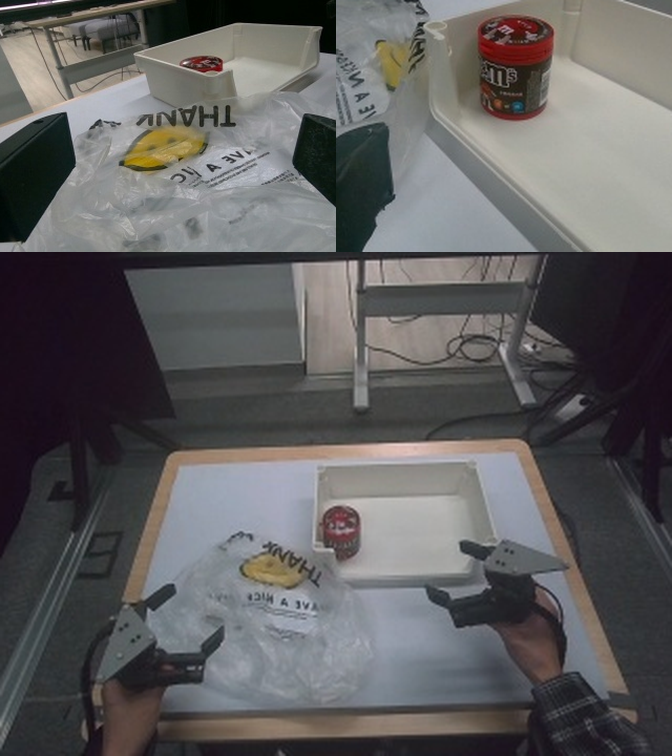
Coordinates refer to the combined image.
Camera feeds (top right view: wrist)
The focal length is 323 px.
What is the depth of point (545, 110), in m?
0.308
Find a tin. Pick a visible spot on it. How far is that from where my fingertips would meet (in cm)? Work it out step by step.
Where the fingertips would meet: pixel (535, 135), depth ~ 11.2 cm
Tin: pixel (515, 67), depth ~ 25.7 cm
Forward = object depth - fingertip depth = 25.7 - 11.2 = 14.5 cm
Right of the fingertips ~ -0.4 cm
Down from the fingertips ~ -4.6 cm
Distance = sqrt(forward**2 + right**2 + down**2) = sqrt(14.5**2 + (-0.4)**2 + (-4.6)**2) = 15.2 cm
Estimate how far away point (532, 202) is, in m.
0.196
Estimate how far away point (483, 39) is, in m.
0.259
